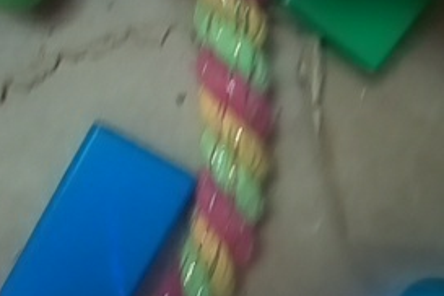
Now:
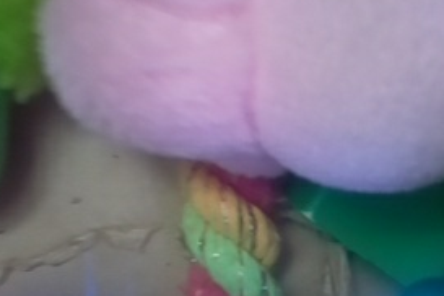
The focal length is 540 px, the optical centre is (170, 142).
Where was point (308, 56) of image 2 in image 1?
out of view
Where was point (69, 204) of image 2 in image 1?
[105, 7]
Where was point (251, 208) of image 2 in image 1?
out of view
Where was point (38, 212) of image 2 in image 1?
[81, 13]
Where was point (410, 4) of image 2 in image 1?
out of view
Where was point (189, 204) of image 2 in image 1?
out of view
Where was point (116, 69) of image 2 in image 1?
out of view
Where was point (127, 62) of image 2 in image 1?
out of view
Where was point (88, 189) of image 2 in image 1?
out of view
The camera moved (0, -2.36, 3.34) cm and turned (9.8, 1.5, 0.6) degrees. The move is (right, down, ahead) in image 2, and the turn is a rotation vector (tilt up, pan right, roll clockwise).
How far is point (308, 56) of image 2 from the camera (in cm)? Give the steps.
In image 1: out of view, so can't triangulate
Depth ≈ 5.5 cm
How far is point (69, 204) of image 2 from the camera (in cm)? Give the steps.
In image 1: (105, 7)
Lens distortion: small
Without the rotation = (105, 7) rotated by (-9.8, -1.5, -0.6) degrees = (92, 102)
Disparity in y = 102 − 204 = -102 px
Pixels from centre = 102 − 142 = -40 px
Depth = (focal length × move down − pixels from centre × move ahead) / disparity = (540 × (-2.36) − (-40) × 3.34) / (-102) = (-1274.4 − (-133.6)) / (-102) = -1140.8 / (-102) = 11.2 cm
